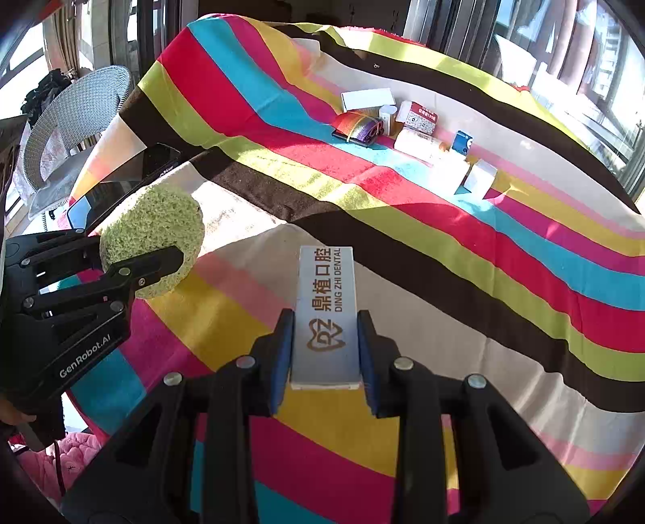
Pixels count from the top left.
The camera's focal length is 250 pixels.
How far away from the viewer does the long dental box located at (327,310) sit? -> Estimated at 10.9 cm.
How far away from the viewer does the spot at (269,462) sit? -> Estimated at 11.2 cm.
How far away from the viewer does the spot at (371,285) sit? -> Estimated at 20.8 cm.
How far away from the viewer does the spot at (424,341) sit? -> Estimated at 18.1 cm.
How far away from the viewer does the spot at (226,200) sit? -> Estimated at 24.3 cm.
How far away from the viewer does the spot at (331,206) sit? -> Estimated at 26.0 cm.
